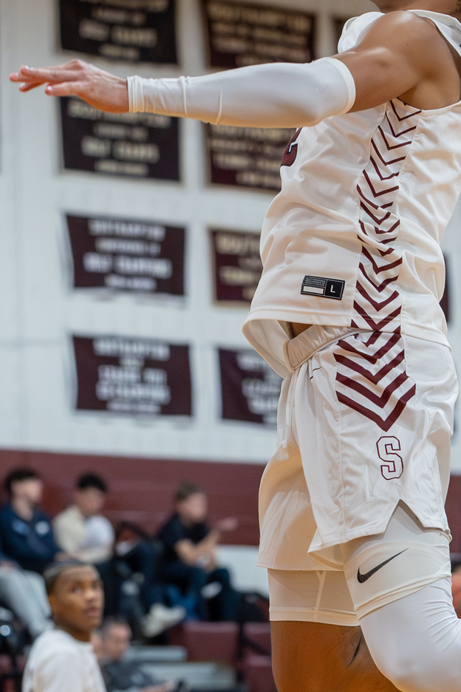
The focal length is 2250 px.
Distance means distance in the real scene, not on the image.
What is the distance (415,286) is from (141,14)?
507 inches

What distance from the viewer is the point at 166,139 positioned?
1739 cm

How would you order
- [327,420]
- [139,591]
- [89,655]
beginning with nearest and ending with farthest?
[327,420] → [89,655] → [139,591]

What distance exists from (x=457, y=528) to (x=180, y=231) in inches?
133

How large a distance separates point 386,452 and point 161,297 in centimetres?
1271

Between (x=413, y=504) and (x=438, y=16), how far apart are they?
1.02 meters

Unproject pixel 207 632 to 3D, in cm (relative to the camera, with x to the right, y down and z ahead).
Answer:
(-15, 186, 1476)

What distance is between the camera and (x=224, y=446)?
56.7 ft

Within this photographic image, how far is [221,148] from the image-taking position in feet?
57.9

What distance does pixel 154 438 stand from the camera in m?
17.0

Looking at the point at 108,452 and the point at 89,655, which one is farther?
the point at 108,452

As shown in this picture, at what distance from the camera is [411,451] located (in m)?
4.56

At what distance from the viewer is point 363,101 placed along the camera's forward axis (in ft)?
14.9

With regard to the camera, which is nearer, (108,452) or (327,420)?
(327,420)

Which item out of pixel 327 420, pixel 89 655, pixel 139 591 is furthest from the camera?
pixel 139 591

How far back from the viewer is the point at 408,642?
14.5ft

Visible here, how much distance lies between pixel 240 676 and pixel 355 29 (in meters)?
10.1

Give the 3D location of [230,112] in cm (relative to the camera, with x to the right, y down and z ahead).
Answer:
(0, -45, 437)

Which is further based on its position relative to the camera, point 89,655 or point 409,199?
point 89,655

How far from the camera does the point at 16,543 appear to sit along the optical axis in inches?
591

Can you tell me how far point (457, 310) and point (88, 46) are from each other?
154 inches

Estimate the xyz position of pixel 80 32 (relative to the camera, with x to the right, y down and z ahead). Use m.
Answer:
(-1.14, -2.37, 16.95)

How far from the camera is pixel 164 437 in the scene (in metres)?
17.0
